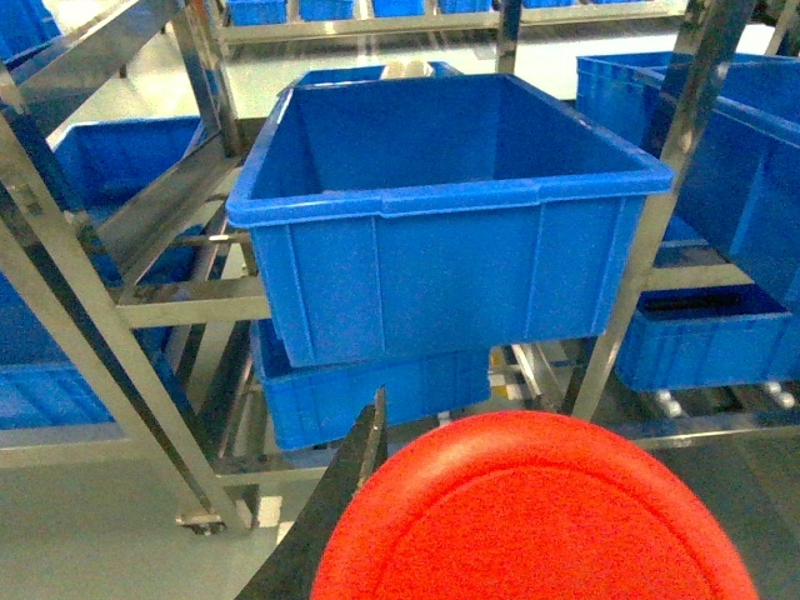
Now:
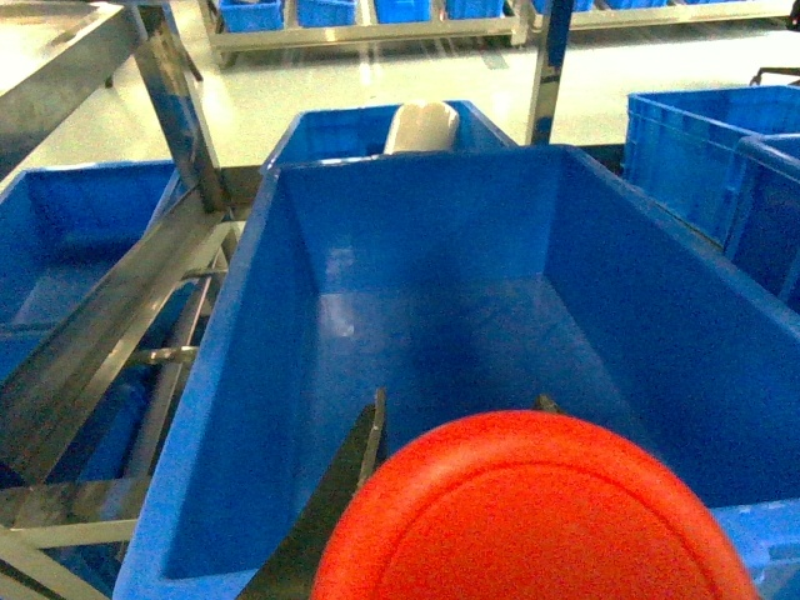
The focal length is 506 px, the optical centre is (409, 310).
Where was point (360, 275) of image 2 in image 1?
[353, 177]
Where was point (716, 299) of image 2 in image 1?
[576, 135]
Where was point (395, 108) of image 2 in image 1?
[384, 67]
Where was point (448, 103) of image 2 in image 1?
[427, 62]
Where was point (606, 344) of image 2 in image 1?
hidden
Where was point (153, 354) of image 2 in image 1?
[194, 238]
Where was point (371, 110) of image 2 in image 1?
[364, 69]
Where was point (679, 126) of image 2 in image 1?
[610, 75]
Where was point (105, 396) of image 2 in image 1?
[162, 258]
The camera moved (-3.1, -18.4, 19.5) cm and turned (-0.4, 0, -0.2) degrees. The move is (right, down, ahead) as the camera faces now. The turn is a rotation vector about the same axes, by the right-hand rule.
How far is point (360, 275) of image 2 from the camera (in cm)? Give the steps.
Match in image 1: (353, 177)
Lens distortion: small
Without the rotation = (353, 177) rotated by (0.4, 0, 0.2) degrees = (353, 173)
Shift in y = 173 - 275 = -102 px
Pixels from centre = 173 - 310 = -137 px
Depth = (focal length * move down - pixels from centre * move ahead) / shift = (506 * (-18.4) - (-137) * 19.5) / (-102) = (-9310.4 - (-2671.5)) / (-102) = -6638.9 / (-102) = 65.1 cm
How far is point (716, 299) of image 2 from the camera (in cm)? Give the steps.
Match in image 1: (576, 135)
Lens distortion: small
Without the rotation = (576, 135) rotated by (0.4, 0, 0.2) degrees = (577, 132)
Shift in y = 132 - 299 = -167 px
Pixels from centre = 132 - 310 = -178 px
Depth = (focal length * move down - pixels from centre * move ahead) / shift = (506 * (-18.4) - (-178) * 19.5) / (-167) = (-9310.4 - (-3471)) / (-167) = -5839.4 / (-167) = 35.0 cm
